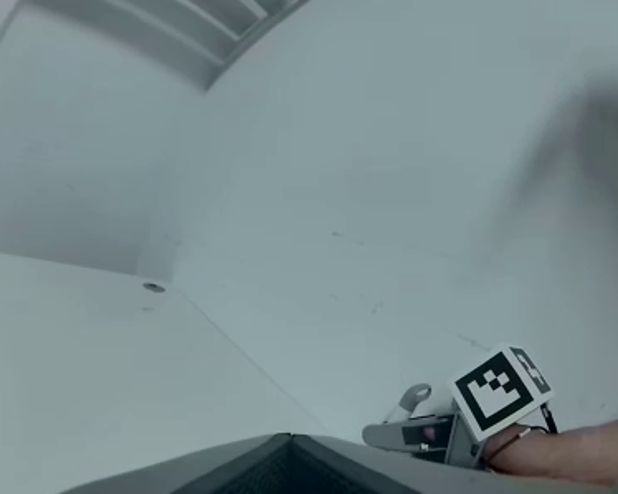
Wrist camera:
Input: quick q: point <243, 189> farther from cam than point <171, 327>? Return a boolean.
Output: True
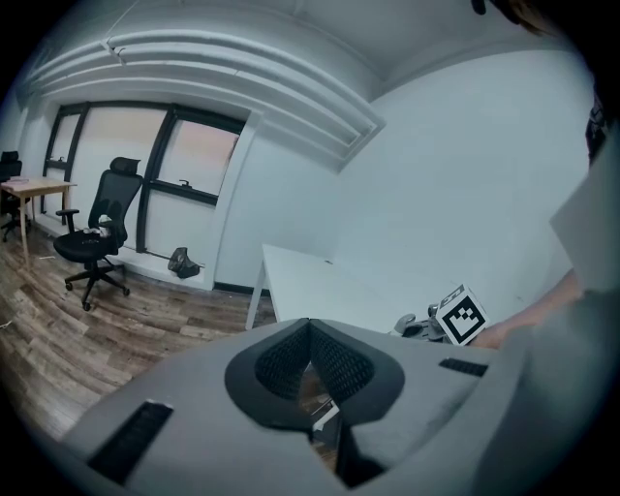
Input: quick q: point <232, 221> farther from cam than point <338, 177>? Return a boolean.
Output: False
